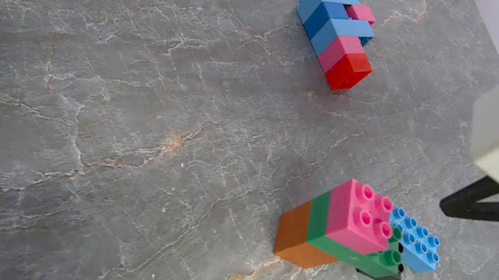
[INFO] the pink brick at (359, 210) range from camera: 0.20 meters
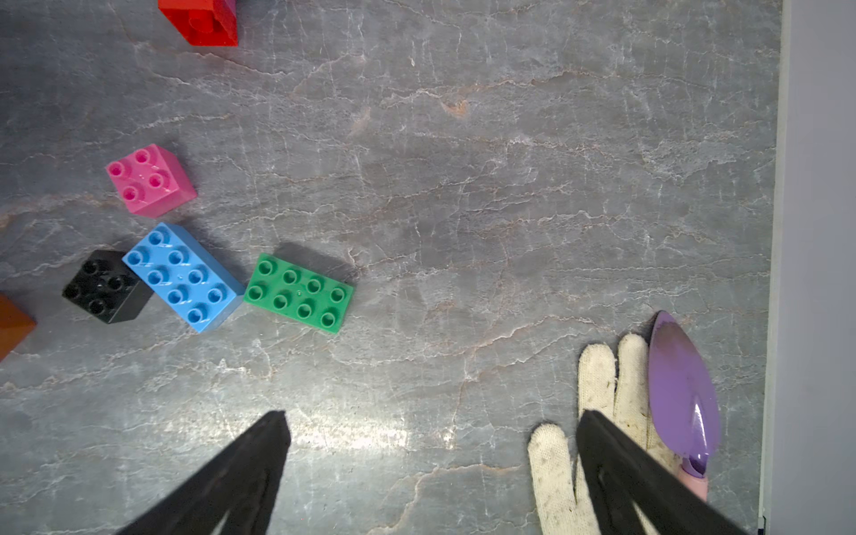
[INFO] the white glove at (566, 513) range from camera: 0.23 meters
